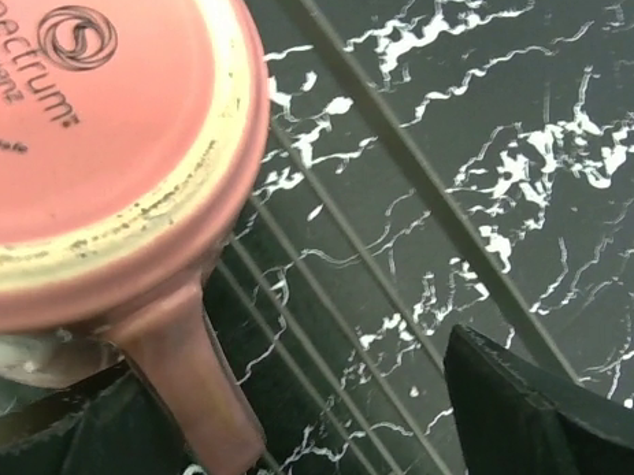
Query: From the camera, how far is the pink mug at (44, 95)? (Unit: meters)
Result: Estimated at 0.087 m.
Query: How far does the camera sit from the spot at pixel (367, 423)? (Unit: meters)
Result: Around 0.251 m.
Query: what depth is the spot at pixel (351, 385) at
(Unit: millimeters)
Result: I'd say 252 mm.
